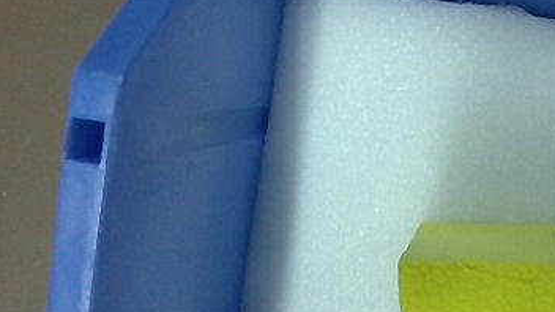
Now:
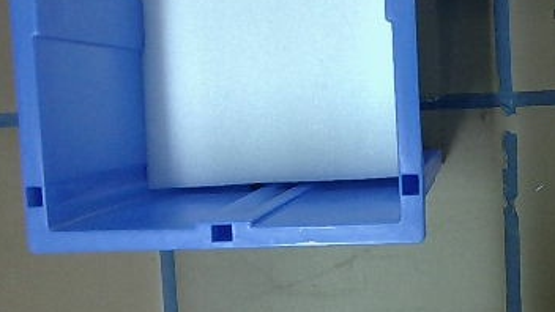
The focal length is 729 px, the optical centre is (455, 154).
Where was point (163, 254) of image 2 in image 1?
out of view
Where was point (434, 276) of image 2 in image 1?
out of view
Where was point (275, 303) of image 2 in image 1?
out of view
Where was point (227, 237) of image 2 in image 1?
out of view
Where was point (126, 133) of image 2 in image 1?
out of view
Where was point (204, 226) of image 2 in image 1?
out of view
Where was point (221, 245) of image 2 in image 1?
out of view
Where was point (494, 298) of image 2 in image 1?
out of view
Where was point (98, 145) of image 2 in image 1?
out of view
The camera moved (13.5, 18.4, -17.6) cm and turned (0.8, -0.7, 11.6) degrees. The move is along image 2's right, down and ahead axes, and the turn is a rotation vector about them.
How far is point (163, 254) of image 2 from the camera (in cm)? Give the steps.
Same point in image 1: out of view, so can't triangulate
Estimated depth ≈ 51.2 cm
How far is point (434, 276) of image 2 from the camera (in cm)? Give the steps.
Same point in image 1: out of view, so can't triangulate
Estimated depth ≈ 50.3 cm
